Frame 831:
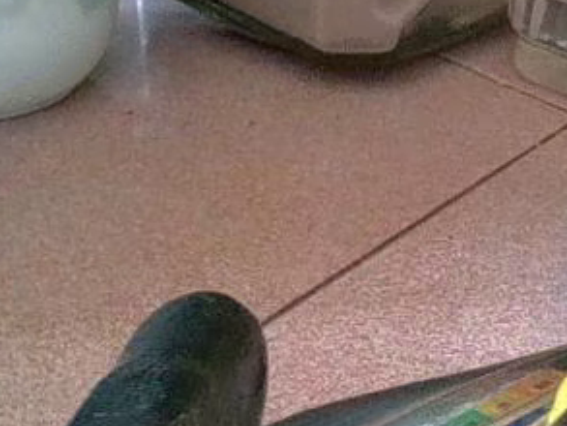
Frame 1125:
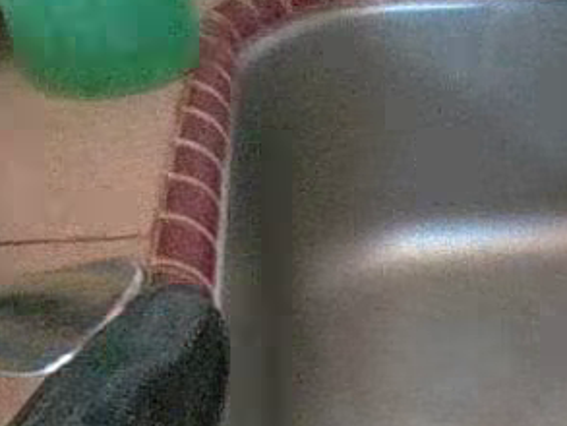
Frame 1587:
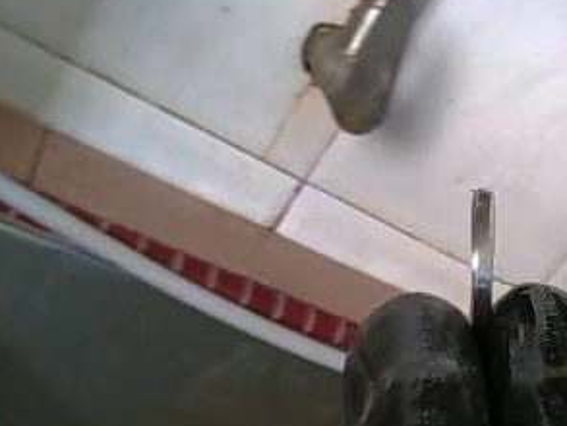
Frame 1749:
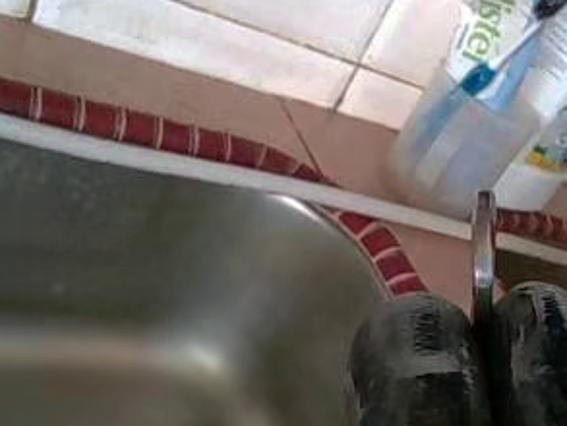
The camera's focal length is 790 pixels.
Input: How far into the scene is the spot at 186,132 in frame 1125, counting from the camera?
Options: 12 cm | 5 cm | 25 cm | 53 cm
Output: 25 cm
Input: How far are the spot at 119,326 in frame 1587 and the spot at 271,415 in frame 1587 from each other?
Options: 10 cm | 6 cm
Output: 10 cm
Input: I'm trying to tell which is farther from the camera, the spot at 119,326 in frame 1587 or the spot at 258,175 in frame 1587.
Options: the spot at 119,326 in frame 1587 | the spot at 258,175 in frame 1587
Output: the spot at 258,175 in frame 1587
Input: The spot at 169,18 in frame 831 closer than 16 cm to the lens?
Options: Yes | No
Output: No
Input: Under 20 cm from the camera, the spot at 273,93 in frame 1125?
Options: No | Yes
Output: No
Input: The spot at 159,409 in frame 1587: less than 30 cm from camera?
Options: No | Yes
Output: No
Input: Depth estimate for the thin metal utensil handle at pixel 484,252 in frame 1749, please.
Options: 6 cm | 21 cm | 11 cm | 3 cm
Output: 11 cm
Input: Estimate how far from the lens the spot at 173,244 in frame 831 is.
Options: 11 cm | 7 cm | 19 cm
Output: 19 cm
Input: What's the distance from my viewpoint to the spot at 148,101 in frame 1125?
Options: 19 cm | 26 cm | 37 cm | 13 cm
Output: 26 cm
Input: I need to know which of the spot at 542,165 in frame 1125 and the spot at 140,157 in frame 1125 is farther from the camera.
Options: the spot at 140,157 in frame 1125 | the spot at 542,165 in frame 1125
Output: the spot at 542,165 in frame 1125
